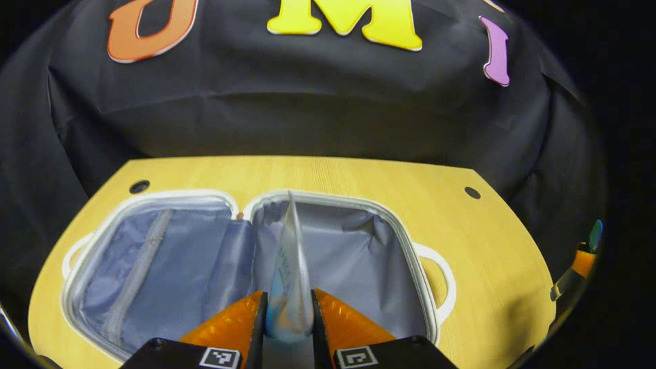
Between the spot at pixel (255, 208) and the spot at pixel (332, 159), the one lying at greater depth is the spot at pixel (332, 159).
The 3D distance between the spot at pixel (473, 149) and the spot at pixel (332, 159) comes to forty-nine centimetres.
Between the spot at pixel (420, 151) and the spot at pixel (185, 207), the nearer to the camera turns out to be the spot at pixel (185, 207).
